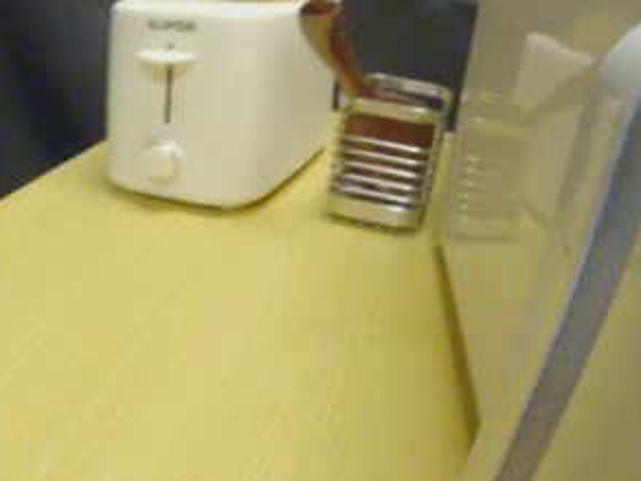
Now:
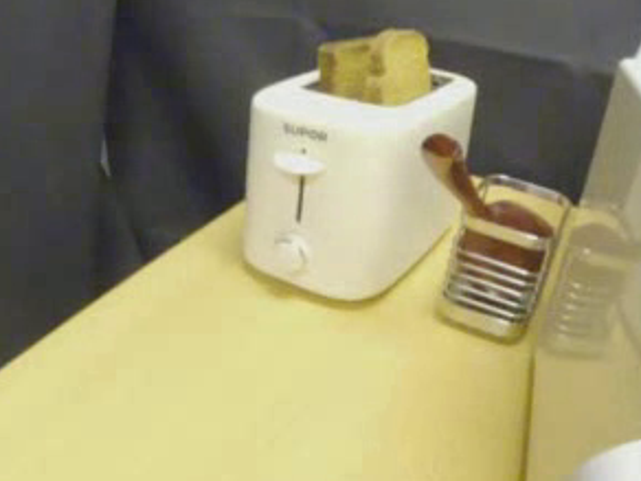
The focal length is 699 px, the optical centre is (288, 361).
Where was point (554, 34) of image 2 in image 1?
out of view
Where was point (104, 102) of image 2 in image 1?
out of view
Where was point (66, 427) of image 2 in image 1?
out of view
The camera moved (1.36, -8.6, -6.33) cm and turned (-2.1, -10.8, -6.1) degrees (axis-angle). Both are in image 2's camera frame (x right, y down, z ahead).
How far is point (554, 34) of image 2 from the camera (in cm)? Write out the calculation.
Match in image 1: out of view, so can't triangulate
Estimated depth ≈ 70.3 cm
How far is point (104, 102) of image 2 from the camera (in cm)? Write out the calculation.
Match in image 1: out of view, so can't triangulate
Estimated depth ≈ 87.9 cm
